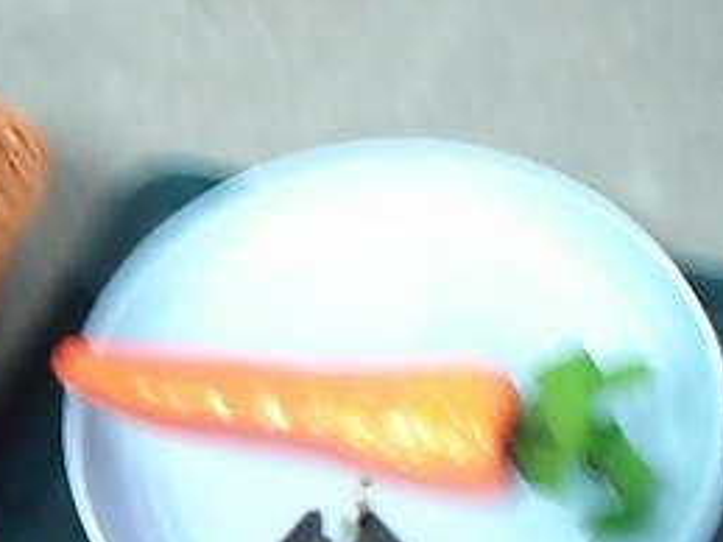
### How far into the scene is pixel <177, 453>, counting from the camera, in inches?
~15.6in

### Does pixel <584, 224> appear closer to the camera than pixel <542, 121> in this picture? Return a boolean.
true

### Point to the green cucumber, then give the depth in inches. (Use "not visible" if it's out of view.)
not visible

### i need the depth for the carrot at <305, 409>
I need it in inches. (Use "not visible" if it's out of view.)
~14.4in

